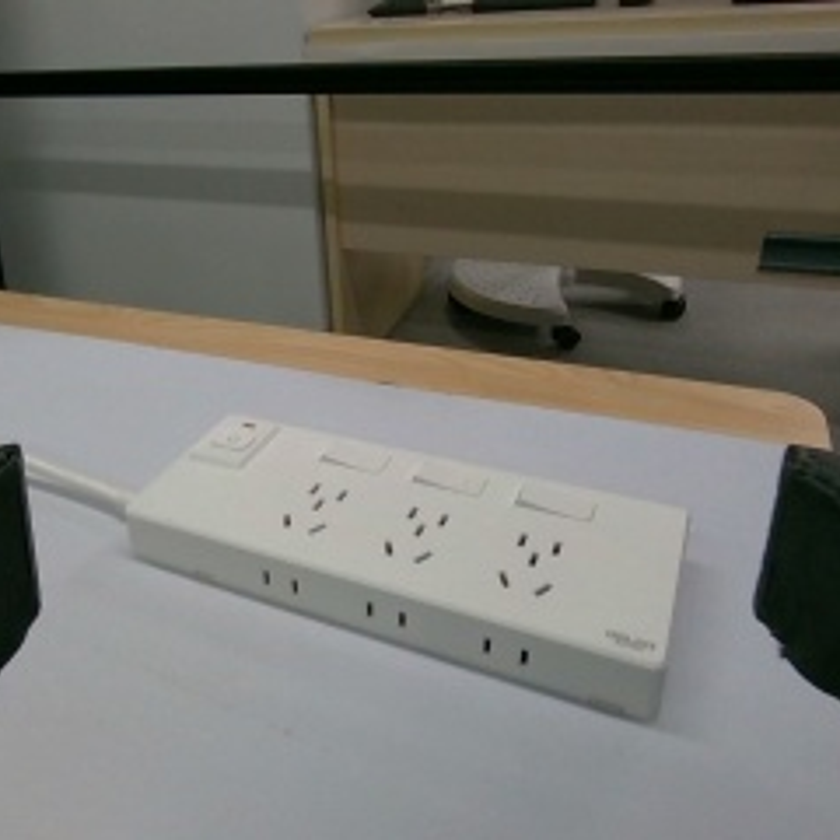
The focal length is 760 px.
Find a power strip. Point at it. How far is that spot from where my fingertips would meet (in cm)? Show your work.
Where the fingertips would meet: pixel (384, 464), depth: about 11.2 cm
Power strip: pixel (502, 568), depth: about 27.2 cm
Ahead = object depth - fingertip depth = 27.2 - 11.2 = 16.0 cm
Right of the fingertips: about 5.5 cm
Down from the fingertips: about 4.7 cm
Distance = sqrt(ahead^2 + right^2 + down^2) = sqrt(16.0^2 + 5.5^2 + 4.7^2) = 17.6 cm
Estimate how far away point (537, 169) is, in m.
1.365
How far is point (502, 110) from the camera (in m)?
1.340
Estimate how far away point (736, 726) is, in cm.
23.8
